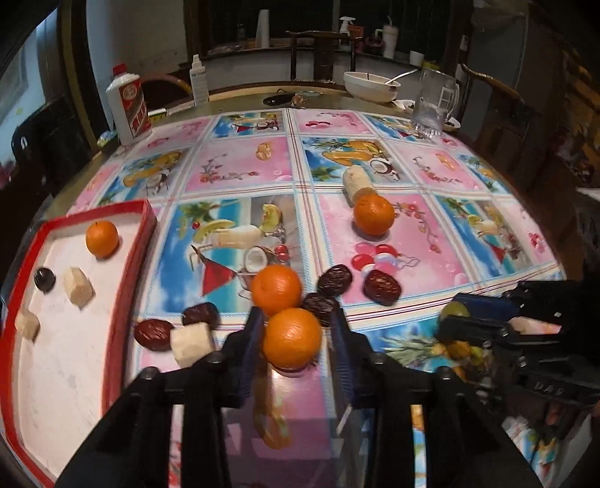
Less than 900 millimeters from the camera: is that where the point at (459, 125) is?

yes

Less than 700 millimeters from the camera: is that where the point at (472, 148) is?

yes

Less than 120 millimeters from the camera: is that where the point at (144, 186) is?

no

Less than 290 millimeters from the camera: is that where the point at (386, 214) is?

yes

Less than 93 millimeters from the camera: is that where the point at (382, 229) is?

no

